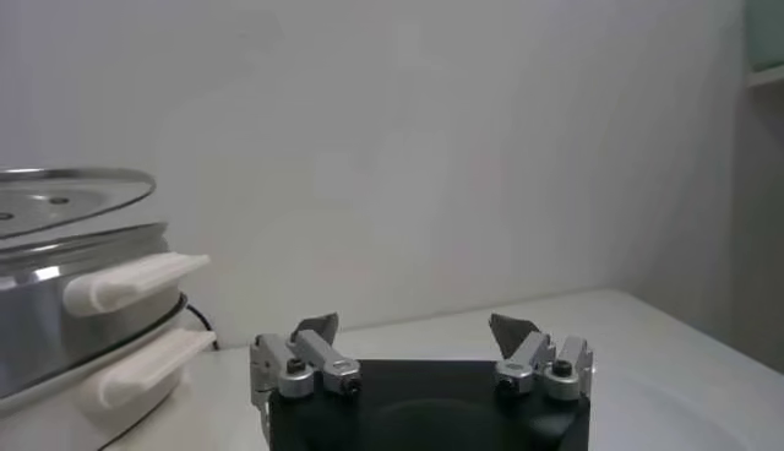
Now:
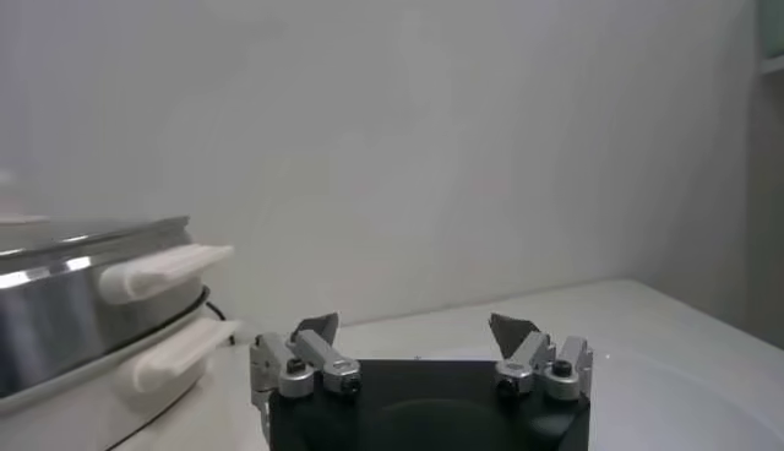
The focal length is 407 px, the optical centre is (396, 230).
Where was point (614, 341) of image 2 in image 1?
[599, 353]
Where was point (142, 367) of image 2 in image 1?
[108, 381]
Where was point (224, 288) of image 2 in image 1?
[206, 293]
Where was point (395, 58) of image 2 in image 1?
[384, 63]
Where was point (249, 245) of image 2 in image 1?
[235, 250]
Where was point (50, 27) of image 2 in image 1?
[34, 24]
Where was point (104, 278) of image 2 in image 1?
[69, 290]
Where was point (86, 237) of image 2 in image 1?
[54, 246]
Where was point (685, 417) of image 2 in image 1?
[667, 434]
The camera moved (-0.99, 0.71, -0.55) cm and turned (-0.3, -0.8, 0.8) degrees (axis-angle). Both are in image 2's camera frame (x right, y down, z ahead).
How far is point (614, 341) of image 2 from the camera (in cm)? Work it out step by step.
Match in image 1: (599, 353)
Lens distortion: small
With the camera's turn undone = (599, 353) rotated by (0.3, 0.8, -0.8) degrees = (608, 349)
Disparity in y = 349 − 341 = 8 px, too small to triangulate
Depth ≈ 43.7 cm
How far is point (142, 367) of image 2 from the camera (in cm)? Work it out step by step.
Match in image 1: (108, 381)
Lens distortion: small
With the camera's turn undone = (108, 381) rotated by (0.3, 0.8, -0.8) degrees = (119, 381)
Disparity in x = 119 − 142 = -23 px
Pixels from centre = 119 − 396 = -277 px
Depth = (focal length × move right − pixels from centre × move ahead) ÷ disparity = (407 × (-0.99) − (-277) × (-0.55)) ÷ (-23) = (-402.93 − 152.35) ÷ (-23) = -555.28 ÷ (-23) = 24.1 cm
